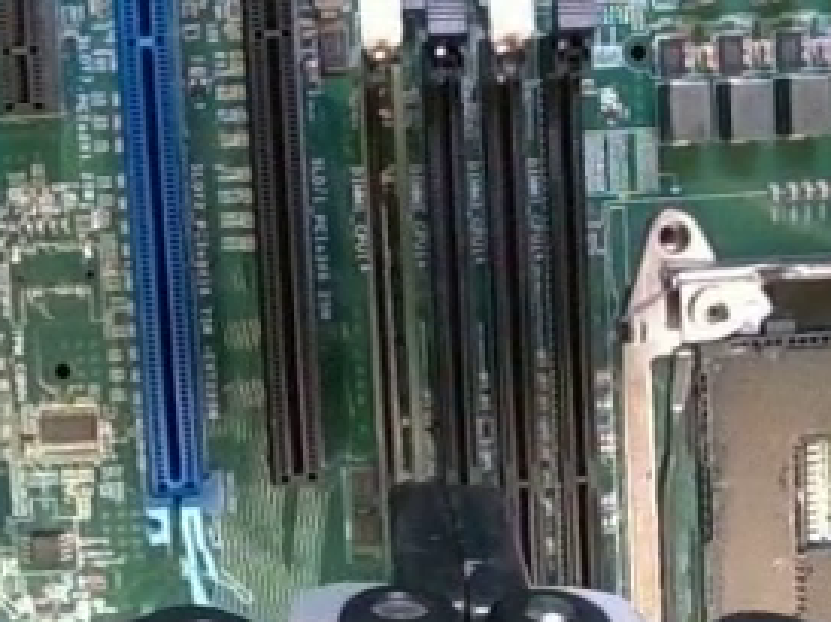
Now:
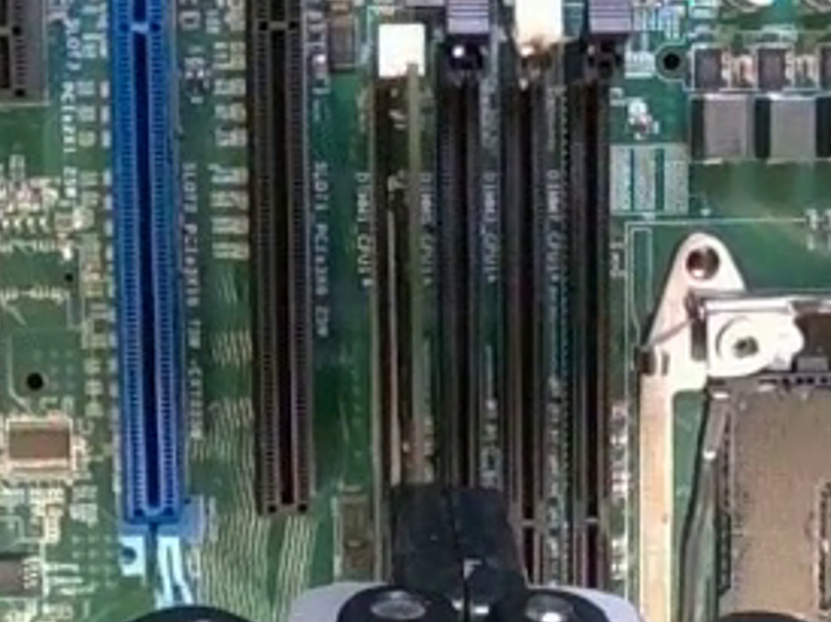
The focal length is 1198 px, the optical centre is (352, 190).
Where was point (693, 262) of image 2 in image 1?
[665, 236]
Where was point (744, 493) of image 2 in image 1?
[722, 448]
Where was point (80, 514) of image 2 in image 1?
[109, 492]
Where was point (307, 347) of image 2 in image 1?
[312, 330]
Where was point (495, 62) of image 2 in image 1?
[475, 59]
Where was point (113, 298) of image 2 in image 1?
[131, 292]
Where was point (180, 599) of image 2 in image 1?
[201, 570]
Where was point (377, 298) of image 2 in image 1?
[374, 283]
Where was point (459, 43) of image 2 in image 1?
[440, 44]
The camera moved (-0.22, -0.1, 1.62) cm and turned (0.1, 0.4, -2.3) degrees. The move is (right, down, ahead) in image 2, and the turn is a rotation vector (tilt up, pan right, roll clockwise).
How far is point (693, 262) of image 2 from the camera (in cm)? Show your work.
Match in image 1: (665, 236)
Lens distortion: small
Without the rotation = (665, 236) rotated by (-0.1, -0.4, 2.3) degrees = (654, 250)
Parallax in x = 654 − 693 = -39 px
Pixels from centre = 654 − 352 = 302 px
Depth = (focal length × move right − pixels from centre × move ahead) ÷ parallax = (1198 × (-0.22) − 302 × 1.62) ÷ (-39) = (-263.56 − 489.24) ÷ (-39) = -752.8 ÷ (-39) = 19.3 cm
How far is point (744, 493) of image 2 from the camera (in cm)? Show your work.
Match in image 1: (722, 448)
Lens distortion: small
Without the rotation = (722, 448) rotated by (-0.1, -0.4, 2.3) degrees = (702, 464)
Parallax in x = 702 − 744 = -42 px
Pixels from centre = 702 − 352 = 350 px
Depth = (focal length × move right − pixels from centre × move ahead) ÷ parallax = (1198 × (-0.22) − 350 × 1.62) ÷ (-42) = (-263.56 − 567) ÷ (-42) = -830.56 ÷ (-42) = 19.8 cm
